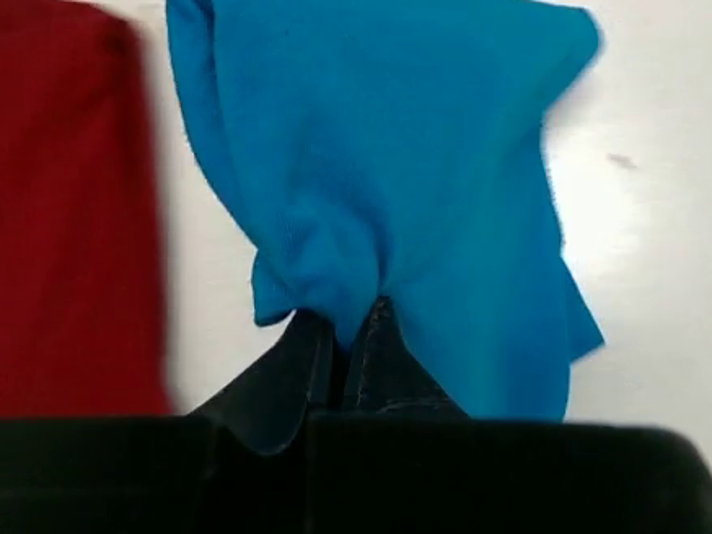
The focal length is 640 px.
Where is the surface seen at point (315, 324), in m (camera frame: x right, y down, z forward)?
(-0.007, 0.011, 0.120)

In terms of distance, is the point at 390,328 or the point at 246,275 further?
the point at 246,275

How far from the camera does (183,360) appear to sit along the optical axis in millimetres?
345

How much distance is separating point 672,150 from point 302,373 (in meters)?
0.285

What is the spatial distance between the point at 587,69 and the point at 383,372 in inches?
10.59

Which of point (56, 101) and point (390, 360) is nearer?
point (390, 360)

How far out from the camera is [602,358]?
0.315 m

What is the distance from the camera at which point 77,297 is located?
323 mm

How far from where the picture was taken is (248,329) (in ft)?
1.118

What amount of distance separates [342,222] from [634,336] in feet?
0.747

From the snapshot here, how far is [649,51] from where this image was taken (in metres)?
0.318

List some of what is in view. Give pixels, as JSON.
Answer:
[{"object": "cloth", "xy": [390, 166]}]

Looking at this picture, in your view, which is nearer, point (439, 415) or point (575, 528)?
point (575, 528)

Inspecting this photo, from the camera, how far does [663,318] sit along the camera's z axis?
1.023 ft

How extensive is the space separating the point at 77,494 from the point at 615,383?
318 millimetres

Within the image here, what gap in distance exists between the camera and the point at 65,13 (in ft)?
1.129

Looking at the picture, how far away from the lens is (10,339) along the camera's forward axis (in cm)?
32.8

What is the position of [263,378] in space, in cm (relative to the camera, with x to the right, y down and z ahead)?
(-1.3, 1.6, 9.5)
